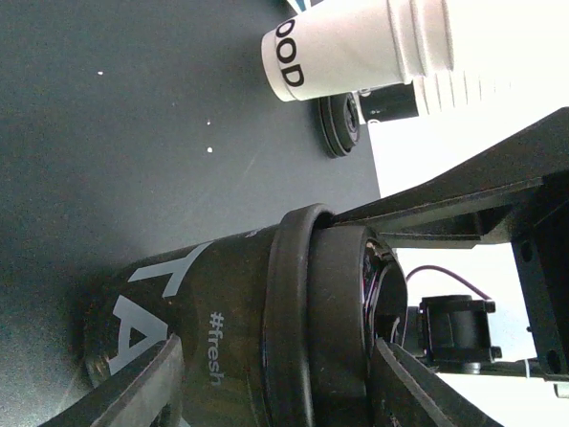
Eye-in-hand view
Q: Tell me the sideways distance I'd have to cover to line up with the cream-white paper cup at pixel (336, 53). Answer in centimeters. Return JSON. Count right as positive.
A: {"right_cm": 4.3}
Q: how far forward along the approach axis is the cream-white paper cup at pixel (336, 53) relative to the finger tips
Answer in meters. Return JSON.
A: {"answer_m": 0.245}
